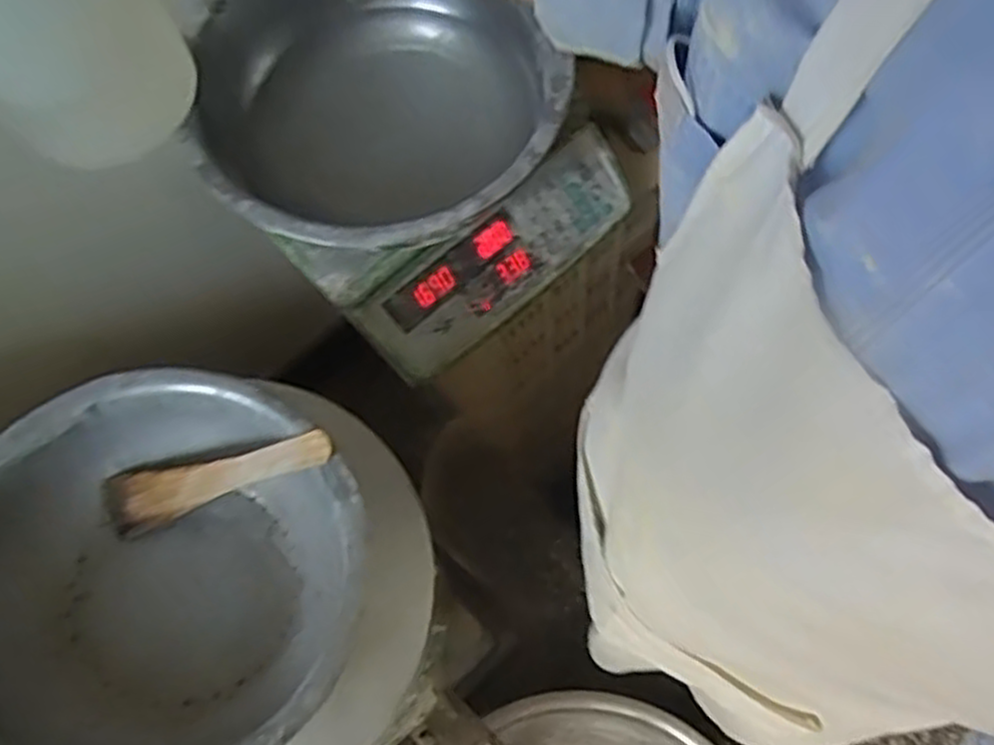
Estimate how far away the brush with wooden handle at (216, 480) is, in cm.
61.0
